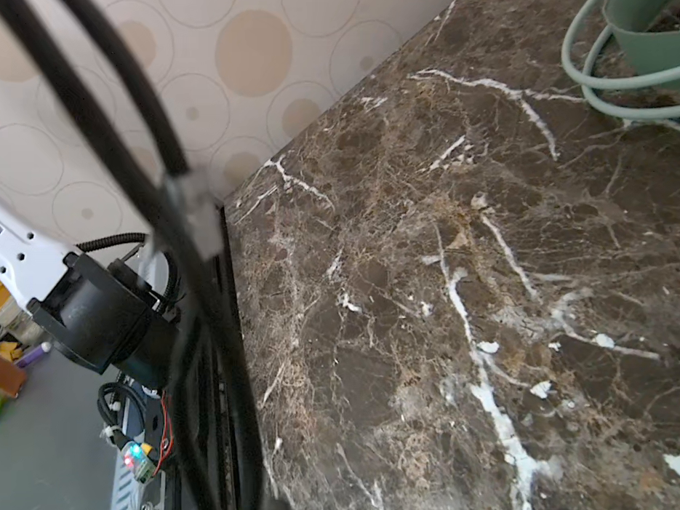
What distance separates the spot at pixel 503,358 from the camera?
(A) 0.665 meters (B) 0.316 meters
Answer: B
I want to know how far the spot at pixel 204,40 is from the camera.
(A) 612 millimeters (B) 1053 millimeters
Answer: A
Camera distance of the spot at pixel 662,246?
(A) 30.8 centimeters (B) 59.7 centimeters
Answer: A
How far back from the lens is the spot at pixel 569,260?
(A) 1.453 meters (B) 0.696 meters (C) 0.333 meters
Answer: C
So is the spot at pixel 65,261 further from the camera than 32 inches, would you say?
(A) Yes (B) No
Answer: B
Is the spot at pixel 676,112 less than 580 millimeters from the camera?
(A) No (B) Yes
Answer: B
